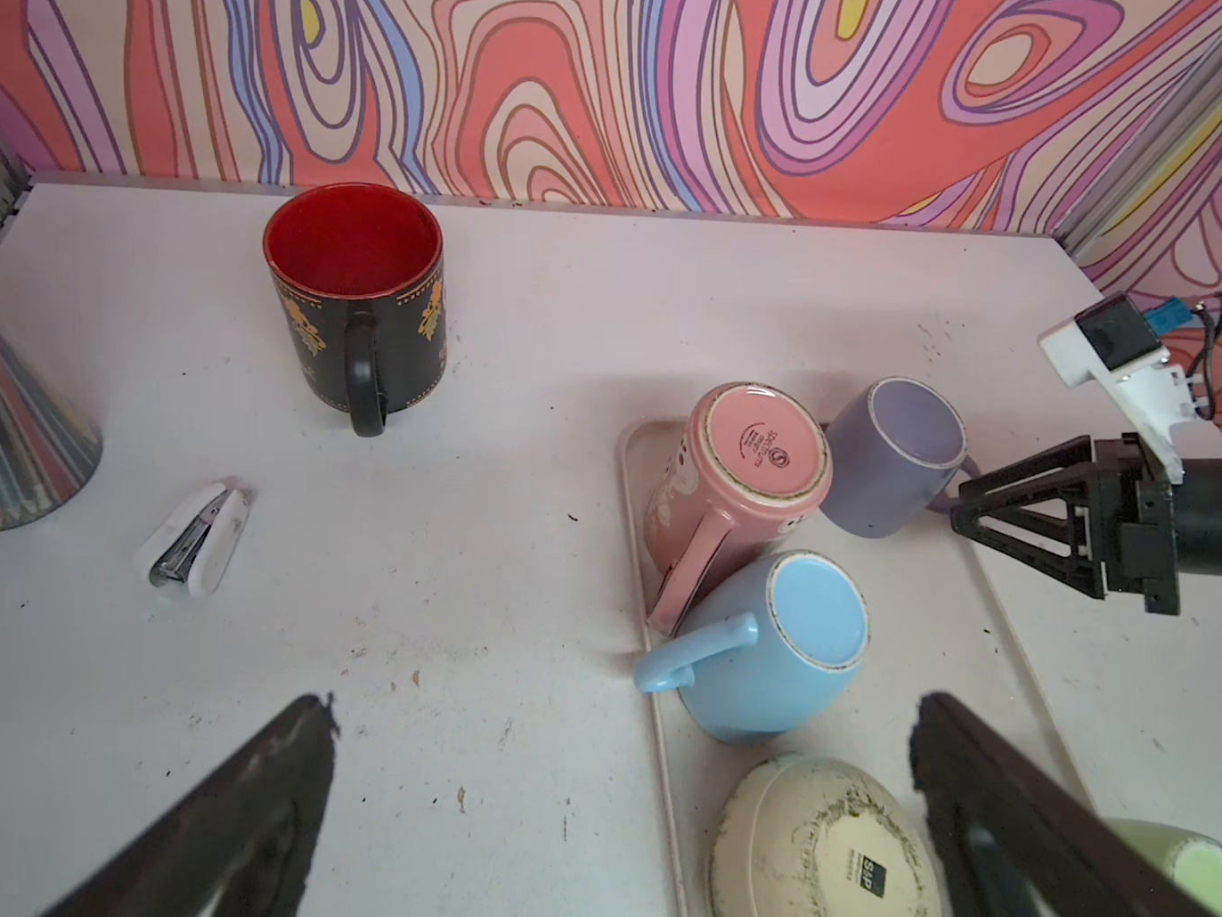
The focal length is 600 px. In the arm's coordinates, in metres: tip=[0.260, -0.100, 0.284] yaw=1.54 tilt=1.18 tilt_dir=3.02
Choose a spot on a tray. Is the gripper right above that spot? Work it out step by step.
Tray: at (940, 630)
Going straight down, the gripper lands at: (494, 879)
Offset right in the picture ~ 0.295 m
Offset up in the picture ~ 0.131 m
Picture right, in the arm's axes = (cos(yaw), sin(yaw)) = (cos(1.54), sin(1.54)) = (0.031, 1.000)
Picture up, in the arm's axes = (-sin(yaw), cos(yaw)) = (-1.000, 0.031)
Move = offset right * picture right + offset up * picture up = 0.295 * (0.031, 1.000) + 0.131 * (-1.000, 0.031) = (-0.122, 0.299) m
Target = tip + move = (0.260, -0.100) + (-0.122, 0.299) = (0.138, 0.199) m
Distance to move = sqrt((-0.122)**2 + 0.299**2) = 0.323 m
Lined up (within 0.02 m)? 0.323 >= 0.02, so no
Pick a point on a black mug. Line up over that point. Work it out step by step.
Black mug: at (352, 243)
Going straight down, the gripper lands at: (494, 879)
Offset right in the picture ~ -0.147 m
Offset up in the picture ~ 0.334 m
Picture right, in the arm's axes = (cos(yaw), sin(yaw)) = (cos(1.54), sin(1.54)) = (0.031, 1.000)
Picture up, in the arm's axes = (-sin(yaw), cos(yaw)) = (-1.000, 0.031)
Move = offset right * picture right + offset up * picture up = -0.147 * (0.031, 1.000) + 0.334 * (-1.000, 0.031) = (-0.339, -0.137) m
Target = tip + move = (0.260, -0.100) + (-0.339, -0.137) = (-0.079, -0.237) m
Distance to move = sqrt((-0.339)**2 + (-0.137)**2) = 0.366 m
Already lined up (within 0.02 m)? 0.366 >= 0.02, so no
